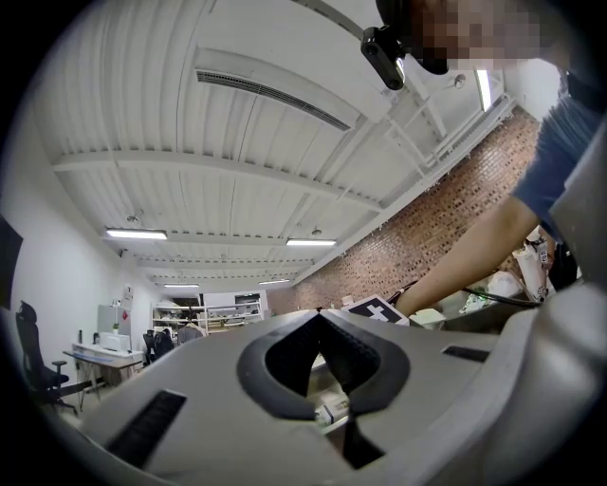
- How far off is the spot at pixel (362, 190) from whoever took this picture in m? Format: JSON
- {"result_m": 2.39}
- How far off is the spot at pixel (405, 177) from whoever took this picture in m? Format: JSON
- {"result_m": 2.25}
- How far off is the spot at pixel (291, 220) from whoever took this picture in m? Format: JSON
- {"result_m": 2.67}
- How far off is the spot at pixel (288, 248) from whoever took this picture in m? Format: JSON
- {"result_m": 3.52}
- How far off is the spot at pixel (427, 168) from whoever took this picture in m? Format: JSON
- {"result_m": 1.89}
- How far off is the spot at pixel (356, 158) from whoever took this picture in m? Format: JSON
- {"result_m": 1.76}
